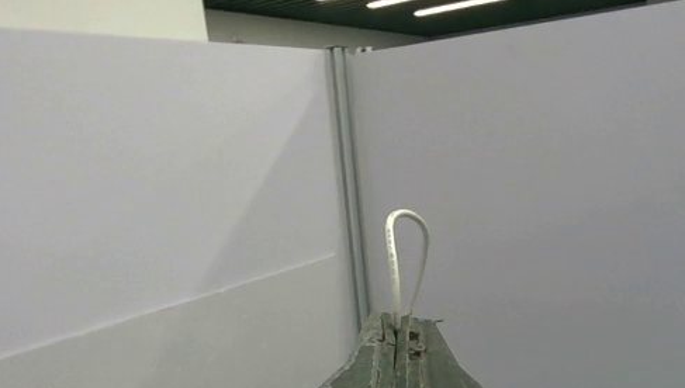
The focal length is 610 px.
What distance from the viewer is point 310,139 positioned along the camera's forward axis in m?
1.032

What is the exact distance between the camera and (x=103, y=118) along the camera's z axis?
2.434ft

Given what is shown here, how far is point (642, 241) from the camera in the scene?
2.712 feet

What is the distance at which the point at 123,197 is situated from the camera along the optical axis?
30.09 inches

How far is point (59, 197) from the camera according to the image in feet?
2.308

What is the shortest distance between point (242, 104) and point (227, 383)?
0.411 m

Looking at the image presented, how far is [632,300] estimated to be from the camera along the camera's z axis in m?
0.844

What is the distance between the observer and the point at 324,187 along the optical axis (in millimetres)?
1065

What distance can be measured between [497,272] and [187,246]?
48.4 cm

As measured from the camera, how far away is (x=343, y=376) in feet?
0.327

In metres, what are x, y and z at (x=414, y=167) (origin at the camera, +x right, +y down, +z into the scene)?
(0.127, -0.044, 1.058)

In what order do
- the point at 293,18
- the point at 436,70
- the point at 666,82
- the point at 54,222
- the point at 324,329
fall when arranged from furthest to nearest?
the point at 293,18 > the point at 324,329 > the point at 436,70 > the point at 666,82 > the point at 54,222

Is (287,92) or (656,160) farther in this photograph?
(287,92)

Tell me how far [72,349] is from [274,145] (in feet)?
1.323

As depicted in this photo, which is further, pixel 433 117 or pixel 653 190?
pixel 433 117

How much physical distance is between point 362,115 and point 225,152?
12.22 inches

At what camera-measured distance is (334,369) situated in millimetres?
1107

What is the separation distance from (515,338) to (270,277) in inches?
16.28

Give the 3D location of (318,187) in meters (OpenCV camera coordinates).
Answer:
(-0.038, -0.009, 1.056)

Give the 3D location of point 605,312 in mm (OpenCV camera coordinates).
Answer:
(399, 179, 872)

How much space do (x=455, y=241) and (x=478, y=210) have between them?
0.239ft

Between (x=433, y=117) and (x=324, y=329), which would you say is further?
(x=324, y=329)

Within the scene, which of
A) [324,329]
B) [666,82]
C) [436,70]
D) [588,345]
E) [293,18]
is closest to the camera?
[666,82]
